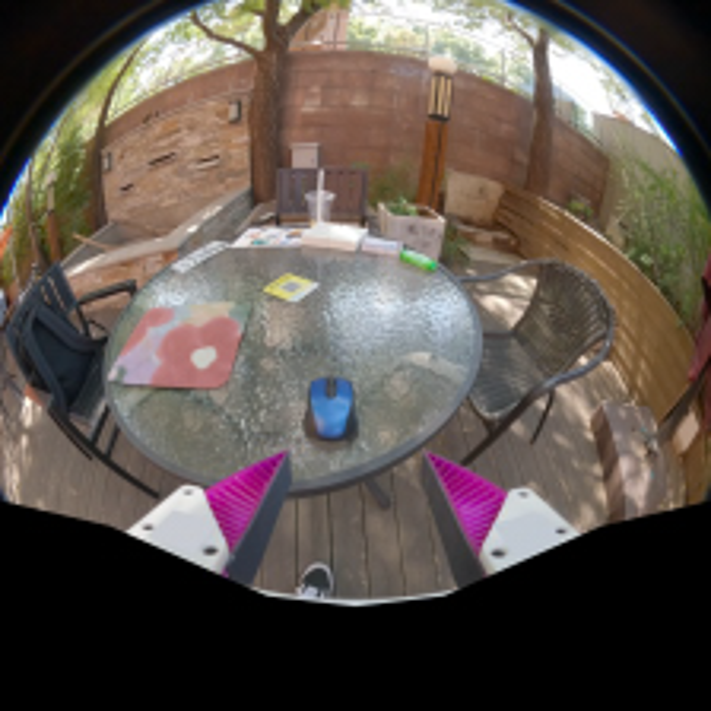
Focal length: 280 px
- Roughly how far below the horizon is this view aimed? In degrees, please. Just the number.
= 45
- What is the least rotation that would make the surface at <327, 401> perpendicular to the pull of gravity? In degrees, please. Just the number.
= 8
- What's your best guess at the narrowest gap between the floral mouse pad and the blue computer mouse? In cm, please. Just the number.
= 13.1
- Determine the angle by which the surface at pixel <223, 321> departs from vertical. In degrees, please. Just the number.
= 89
